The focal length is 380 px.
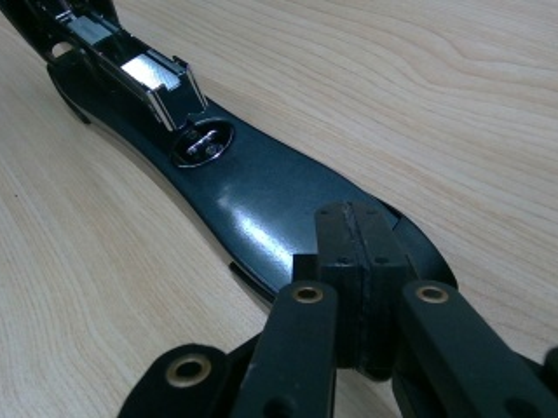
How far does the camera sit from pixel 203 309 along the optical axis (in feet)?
0.434

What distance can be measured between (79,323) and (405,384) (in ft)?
0.391

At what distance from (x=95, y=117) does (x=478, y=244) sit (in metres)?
0.177

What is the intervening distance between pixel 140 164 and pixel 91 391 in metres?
0.098

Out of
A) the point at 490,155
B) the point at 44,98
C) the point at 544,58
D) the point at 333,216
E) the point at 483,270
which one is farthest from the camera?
the point at 44,98

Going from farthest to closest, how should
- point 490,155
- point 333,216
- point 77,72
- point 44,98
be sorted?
point 44,98, point 77,72, point 490,155, point 333,216

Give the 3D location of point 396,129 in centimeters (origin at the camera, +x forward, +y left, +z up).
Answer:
(16.0, -5.1, 3.4)

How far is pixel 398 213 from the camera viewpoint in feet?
0.355

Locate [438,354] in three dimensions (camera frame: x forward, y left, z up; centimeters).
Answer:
(5.3, -2.3, -2.1)

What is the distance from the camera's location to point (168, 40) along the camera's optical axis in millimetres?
247

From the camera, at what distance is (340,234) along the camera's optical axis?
3.39 inches

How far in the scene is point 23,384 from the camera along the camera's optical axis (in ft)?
0.433

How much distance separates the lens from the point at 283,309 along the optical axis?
6.6cm

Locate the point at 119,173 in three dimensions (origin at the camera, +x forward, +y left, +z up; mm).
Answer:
(182, 73, 17)

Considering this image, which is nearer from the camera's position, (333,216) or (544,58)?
(333,216)

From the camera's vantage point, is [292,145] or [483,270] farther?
[292,145]

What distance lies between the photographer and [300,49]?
211mm

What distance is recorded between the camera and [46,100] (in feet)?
0.771

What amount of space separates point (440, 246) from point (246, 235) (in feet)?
0.216

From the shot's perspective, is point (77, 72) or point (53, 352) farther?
point (77, 72)

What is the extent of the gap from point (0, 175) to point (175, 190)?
4.00 inches

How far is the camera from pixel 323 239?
8.5 centimetres

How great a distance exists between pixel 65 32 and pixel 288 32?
0.114 metres
